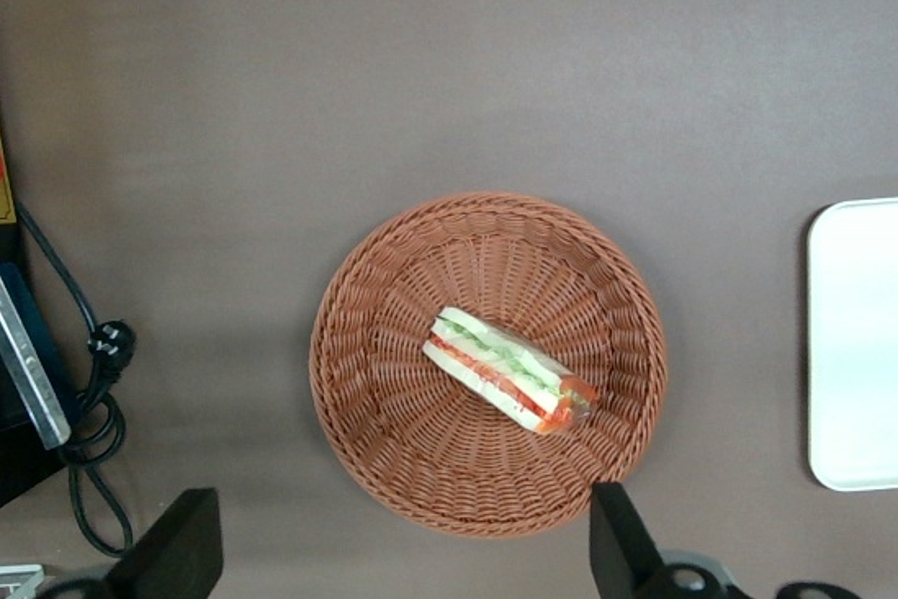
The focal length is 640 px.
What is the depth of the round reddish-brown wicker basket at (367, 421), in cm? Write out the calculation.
Real size ≈ 29.1 cm
Edges: (354, 476), (620, 251)
Apparent size = √((620 - 354)² + (476 - 251)²) = 348 px
Distance from the camera = focal length × real size / apparent size = 640 × 29.1 / 348 = 53.5 cm
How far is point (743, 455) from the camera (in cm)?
58.6
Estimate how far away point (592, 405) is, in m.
0.558
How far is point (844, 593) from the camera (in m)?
0.099
